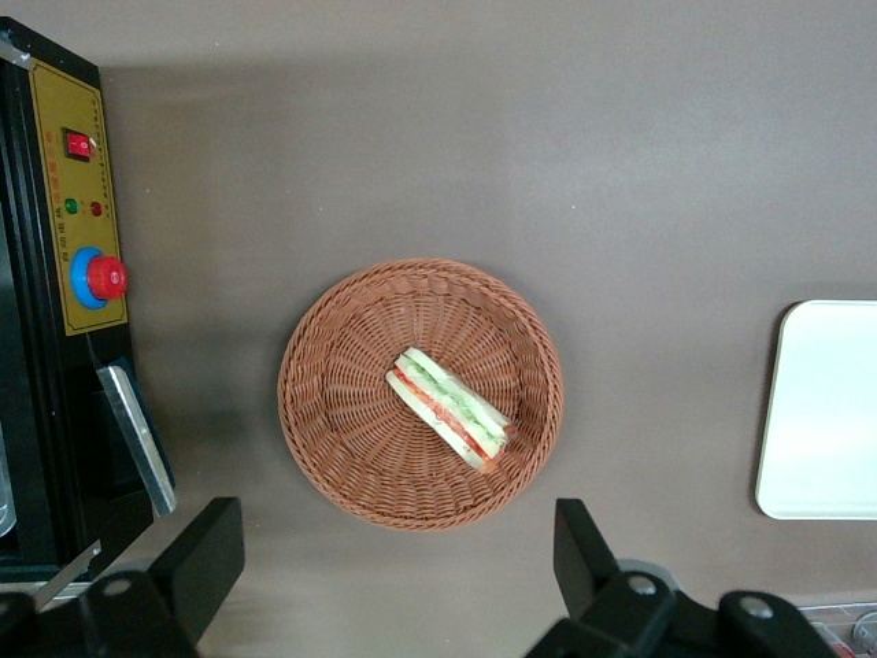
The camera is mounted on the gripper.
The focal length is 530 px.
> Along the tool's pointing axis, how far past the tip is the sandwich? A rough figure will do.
approx. 0.34 metres
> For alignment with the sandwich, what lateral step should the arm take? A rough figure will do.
right: 0.02 metres
